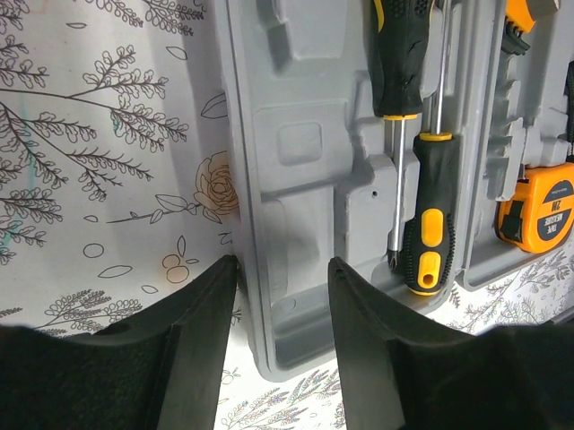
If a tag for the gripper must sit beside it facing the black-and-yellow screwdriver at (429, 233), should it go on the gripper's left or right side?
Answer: right
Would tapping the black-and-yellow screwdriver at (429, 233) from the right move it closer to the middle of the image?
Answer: yes
